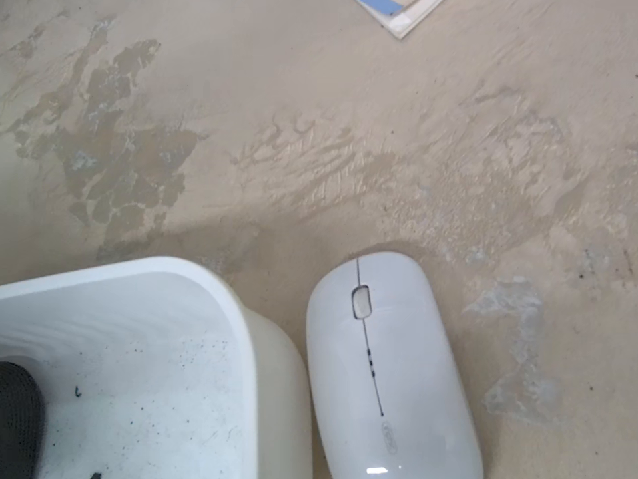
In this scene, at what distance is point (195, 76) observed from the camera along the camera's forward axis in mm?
315

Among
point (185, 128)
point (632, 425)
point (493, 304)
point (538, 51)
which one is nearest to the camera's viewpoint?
point (632, 425)

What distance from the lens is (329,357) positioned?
18.1 cm

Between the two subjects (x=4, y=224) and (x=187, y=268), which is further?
(x=4, y=224)

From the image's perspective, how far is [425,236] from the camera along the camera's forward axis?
209mm

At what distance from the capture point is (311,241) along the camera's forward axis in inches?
9.33

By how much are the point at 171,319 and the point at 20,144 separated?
0.218m

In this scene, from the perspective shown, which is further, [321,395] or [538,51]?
[538,51]

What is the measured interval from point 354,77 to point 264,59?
0.211 feet

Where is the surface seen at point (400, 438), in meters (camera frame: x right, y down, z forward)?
(0.030, 0.068, 0.156)

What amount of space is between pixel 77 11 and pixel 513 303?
1.272ft

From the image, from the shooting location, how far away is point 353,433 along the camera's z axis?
0.164 meters

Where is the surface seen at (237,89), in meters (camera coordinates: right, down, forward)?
(-0.046, -0.084, 0.294)

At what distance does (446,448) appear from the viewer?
0.498 ft

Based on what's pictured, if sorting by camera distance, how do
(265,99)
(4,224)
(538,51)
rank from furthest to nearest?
(4,224) > (265,99) > (538,51)

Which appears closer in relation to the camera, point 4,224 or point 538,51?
point 538,51

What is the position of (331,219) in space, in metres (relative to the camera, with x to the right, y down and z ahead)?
(0.008, -0.009, 0.236)

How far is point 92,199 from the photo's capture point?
32.0cm

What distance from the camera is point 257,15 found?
30.7cm

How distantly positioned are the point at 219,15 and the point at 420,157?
179 mm

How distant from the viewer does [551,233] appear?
183 mm

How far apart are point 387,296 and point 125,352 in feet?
0.524

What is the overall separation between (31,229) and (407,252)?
10.34 inches
